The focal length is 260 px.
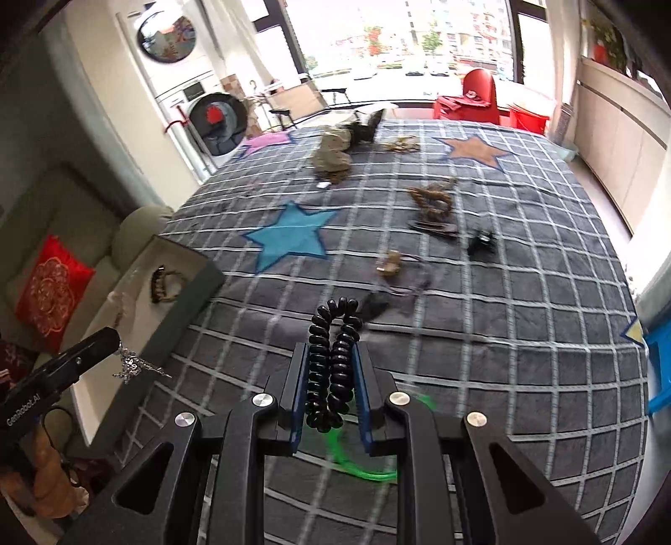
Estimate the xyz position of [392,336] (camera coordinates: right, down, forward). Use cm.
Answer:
(5.2, 4.1, 20.2)

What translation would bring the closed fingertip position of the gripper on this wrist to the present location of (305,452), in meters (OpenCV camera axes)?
(-0.018, 0.087, 0.034)

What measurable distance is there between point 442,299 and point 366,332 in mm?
73

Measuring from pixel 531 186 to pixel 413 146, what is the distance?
20.8 centimetres

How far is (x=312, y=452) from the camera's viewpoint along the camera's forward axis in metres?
0.162

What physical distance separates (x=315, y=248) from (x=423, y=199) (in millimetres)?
137

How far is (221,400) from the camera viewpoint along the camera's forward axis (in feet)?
0.669

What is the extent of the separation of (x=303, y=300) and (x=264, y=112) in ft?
6.690

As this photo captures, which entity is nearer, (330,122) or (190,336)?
(190,336)

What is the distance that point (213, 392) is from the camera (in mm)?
211

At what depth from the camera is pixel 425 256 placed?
0.790ft

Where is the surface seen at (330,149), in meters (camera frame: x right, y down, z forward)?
(0.003, -0.212, 0.360)

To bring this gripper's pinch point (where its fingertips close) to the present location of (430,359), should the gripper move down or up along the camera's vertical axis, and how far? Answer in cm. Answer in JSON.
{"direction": "down", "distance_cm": 2.0}

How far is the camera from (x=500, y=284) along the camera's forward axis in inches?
7.89

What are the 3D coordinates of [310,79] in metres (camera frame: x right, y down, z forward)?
(-0.132, -1.498, 1.428)

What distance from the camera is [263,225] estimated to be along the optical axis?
33.9 cm

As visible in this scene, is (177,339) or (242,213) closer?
(177,339)

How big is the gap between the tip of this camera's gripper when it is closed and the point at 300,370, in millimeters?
34

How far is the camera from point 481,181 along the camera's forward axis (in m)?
0.290

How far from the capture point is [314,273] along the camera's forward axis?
263 millimetres

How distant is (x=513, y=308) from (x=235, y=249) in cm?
32.6

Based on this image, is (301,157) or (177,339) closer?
(177,339)

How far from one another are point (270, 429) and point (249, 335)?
0.588 feet

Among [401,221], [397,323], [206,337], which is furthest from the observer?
[401,221]

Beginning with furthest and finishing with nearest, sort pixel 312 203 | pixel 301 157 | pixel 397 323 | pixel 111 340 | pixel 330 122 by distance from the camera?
1. pixel 330 122
2. pixel 301 157
3. pixel 312 203
4. pixel 397 323
5. pixel 111 340

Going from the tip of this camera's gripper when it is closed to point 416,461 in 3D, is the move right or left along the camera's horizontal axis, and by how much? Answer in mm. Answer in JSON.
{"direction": "right", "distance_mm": 21}

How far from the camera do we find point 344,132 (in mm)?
355
